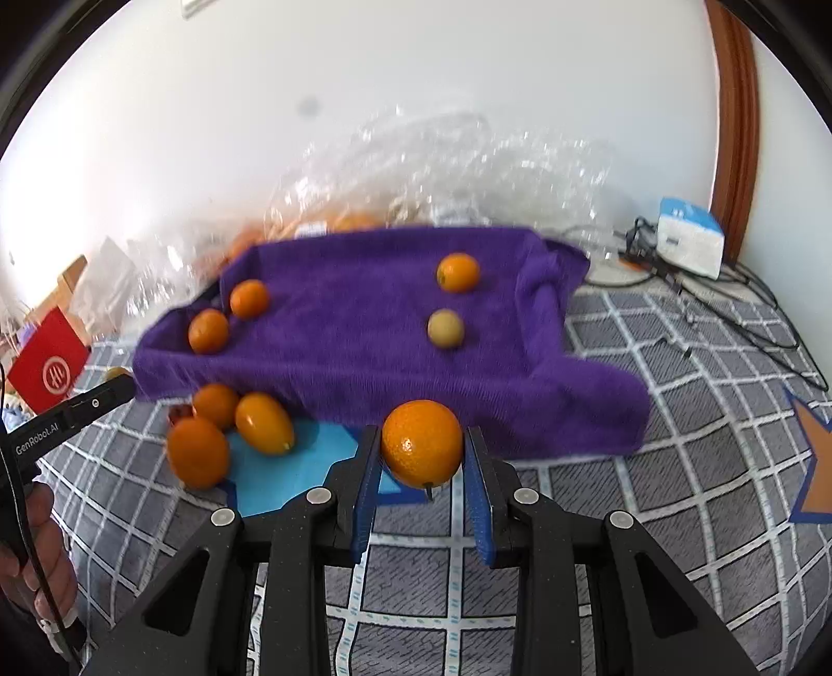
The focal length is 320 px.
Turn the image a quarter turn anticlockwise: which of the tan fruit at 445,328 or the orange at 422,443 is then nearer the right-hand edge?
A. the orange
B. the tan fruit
A. the orange

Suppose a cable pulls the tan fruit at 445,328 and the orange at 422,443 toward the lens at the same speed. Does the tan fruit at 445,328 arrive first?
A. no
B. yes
A. no

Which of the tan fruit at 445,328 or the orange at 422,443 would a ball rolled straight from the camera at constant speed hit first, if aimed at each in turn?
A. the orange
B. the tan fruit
A. the orange

